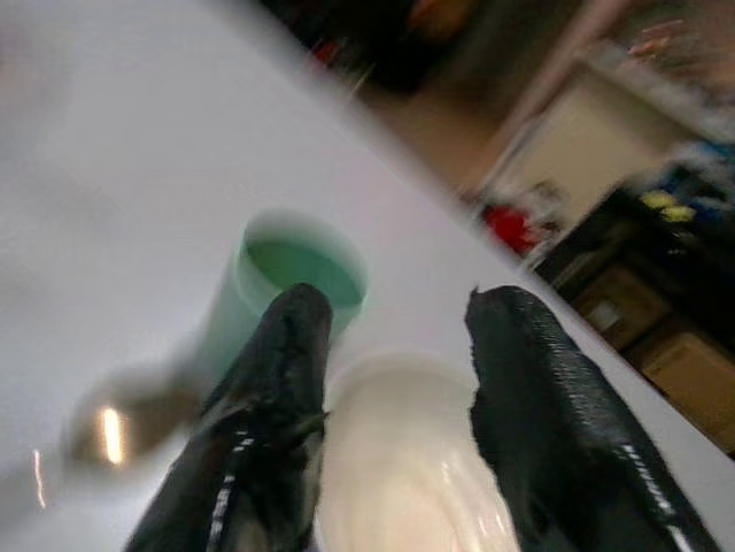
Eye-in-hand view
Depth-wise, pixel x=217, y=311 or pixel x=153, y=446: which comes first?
Pixel x=153, y=446.
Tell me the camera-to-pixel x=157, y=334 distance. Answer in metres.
0.284 m.
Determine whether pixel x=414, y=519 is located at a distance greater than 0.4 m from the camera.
No.
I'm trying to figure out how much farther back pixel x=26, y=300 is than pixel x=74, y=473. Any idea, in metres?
0.047 m.
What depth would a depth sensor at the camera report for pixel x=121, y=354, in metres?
0.263 m.
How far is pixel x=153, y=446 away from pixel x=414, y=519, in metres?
0.157 m.
